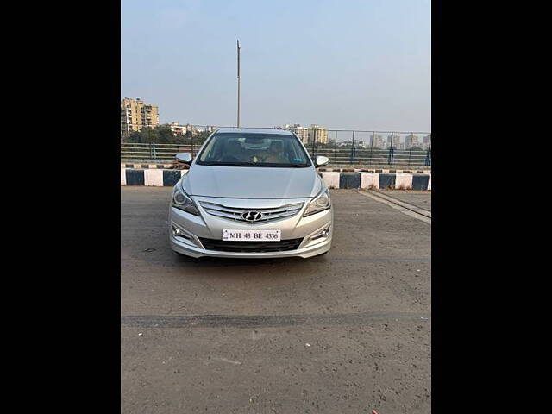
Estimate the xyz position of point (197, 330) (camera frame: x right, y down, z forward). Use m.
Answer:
(-0.57, 0.91, 2.45)

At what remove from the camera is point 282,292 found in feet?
10.0

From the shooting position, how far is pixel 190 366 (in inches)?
81.3

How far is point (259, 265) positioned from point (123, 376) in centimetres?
183

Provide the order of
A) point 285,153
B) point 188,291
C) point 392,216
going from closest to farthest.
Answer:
point 188,291, point 285,153, point 392,216

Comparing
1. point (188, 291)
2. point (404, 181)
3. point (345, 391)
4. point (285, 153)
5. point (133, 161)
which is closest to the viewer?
point (345, 391)

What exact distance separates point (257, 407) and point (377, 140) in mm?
21374

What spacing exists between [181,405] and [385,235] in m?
4.12

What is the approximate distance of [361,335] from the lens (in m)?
2.44

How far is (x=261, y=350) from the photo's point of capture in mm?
2223

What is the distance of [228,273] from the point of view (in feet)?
11.3

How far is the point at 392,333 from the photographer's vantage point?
2480 millimetres

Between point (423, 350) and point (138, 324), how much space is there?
206cm

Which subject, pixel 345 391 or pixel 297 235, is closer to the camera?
pixel 345 391

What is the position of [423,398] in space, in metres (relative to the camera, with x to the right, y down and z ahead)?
(0.82, 1.06, 1.85)

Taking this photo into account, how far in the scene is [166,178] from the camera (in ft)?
33.6

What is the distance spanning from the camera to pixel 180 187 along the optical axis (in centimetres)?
350

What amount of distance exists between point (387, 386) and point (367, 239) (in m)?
3.10

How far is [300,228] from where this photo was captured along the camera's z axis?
3.16 meters

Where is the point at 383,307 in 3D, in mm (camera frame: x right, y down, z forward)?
(924, 864, 2871)

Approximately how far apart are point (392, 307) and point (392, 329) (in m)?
0.36

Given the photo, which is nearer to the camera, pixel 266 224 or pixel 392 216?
pixel 266 224

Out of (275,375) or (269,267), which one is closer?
(275,375)
